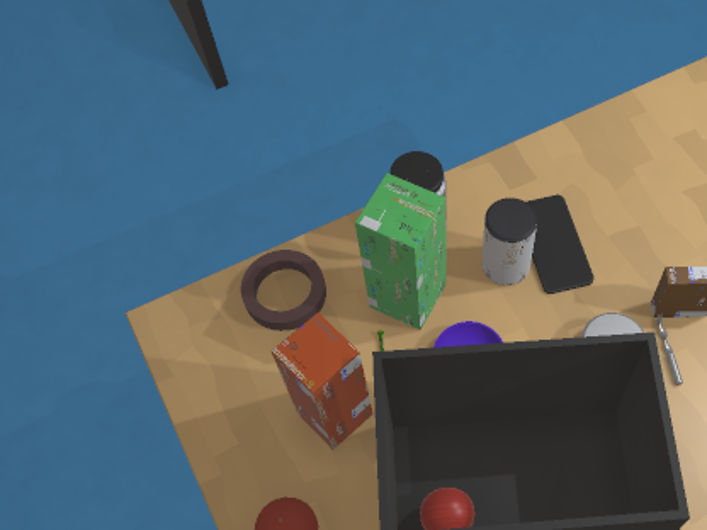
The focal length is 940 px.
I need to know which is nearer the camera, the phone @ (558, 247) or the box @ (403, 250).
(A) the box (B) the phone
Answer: A
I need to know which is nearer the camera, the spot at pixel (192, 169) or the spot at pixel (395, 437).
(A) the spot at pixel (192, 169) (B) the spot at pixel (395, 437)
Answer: B
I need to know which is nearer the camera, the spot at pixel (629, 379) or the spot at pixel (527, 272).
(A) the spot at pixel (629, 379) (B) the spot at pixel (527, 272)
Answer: A
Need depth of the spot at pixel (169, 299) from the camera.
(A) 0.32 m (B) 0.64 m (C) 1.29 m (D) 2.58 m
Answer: C
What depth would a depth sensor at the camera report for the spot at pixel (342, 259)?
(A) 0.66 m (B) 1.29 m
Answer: B
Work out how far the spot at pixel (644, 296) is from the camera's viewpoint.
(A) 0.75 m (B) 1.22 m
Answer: B
